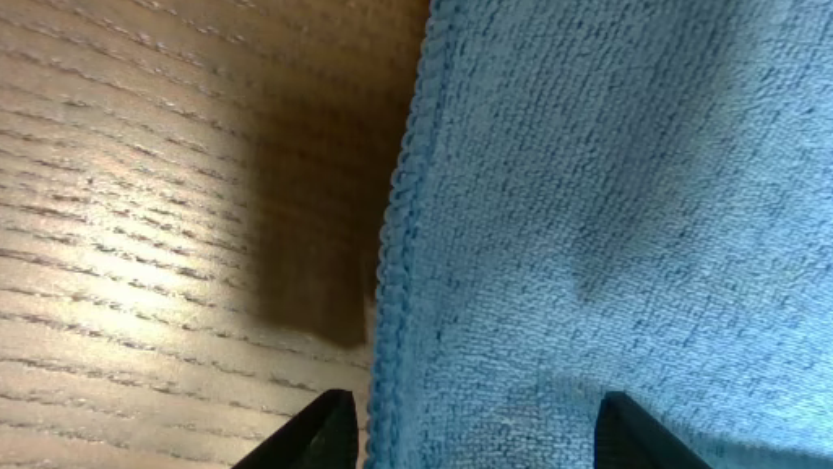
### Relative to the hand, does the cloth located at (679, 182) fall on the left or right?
Right.

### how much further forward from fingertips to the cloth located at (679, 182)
33 millimetres.

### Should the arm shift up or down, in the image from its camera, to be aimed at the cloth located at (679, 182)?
Up.

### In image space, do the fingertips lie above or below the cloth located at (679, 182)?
Below.

